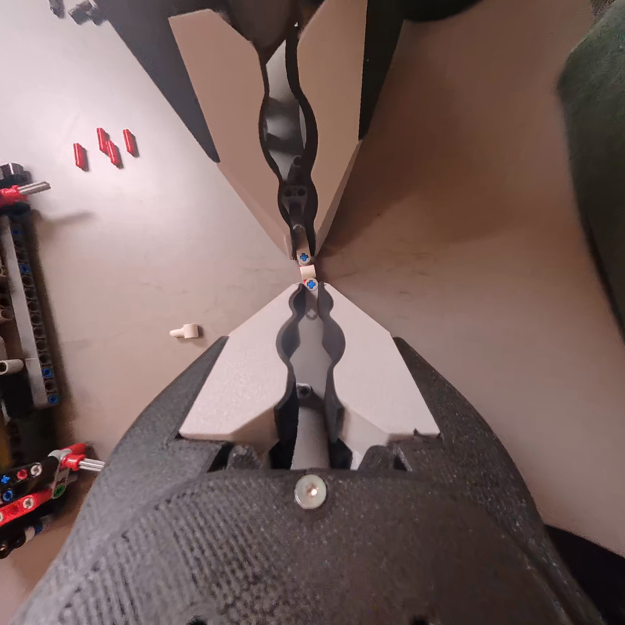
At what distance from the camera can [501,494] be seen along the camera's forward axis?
5.4 centimetres

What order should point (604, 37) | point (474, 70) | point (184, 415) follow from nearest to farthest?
point (184, 415)
point (604, 37)
point (474, 70)

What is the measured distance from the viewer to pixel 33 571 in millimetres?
152

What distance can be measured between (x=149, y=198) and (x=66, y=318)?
0.092 m

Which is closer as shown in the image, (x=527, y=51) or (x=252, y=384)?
(x=252, y=384)

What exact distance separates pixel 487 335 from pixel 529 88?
164 mm

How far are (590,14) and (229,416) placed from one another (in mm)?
321

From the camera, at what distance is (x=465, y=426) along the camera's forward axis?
6.6cm

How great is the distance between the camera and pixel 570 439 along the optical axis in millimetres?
154

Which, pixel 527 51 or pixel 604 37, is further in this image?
pixel 527 51

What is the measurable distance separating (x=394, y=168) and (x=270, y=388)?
0.527ft

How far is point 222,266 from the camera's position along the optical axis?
0.165 meters

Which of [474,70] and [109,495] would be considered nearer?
[109,495]

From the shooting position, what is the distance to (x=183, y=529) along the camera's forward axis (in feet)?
0.148

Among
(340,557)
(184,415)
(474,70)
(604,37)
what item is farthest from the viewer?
(474,70)

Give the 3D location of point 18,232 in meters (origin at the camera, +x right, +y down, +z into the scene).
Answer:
(-0.181, -0.049, 0.161)

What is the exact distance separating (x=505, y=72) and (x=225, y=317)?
0.792ft

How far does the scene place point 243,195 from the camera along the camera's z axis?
120 mm

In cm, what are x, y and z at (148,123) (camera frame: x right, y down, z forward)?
(-10.8, -12.4, 17.3)

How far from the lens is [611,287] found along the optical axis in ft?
0.510

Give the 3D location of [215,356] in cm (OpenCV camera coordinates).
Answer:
(-3.2, 1.4, 8.7)

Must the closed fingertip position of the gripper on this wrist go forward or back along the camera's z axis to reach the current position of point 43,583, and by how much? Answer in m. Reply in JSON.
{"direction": "back", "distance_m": 0.110}

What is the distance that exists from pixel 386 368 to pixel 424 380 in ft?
0.038

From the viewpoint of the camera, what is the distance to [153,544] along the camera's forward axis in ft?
0.142

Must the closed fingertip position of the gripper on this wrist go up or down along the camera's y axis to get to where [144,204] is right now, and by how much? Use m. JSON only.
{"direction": "up", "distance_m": 0.055}

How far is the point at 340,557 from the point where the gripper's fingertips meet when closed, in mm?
123

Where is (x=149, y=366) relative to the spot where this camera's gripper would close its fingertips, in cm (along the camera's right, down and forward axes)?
(-10.0, 4.8, 0.8)
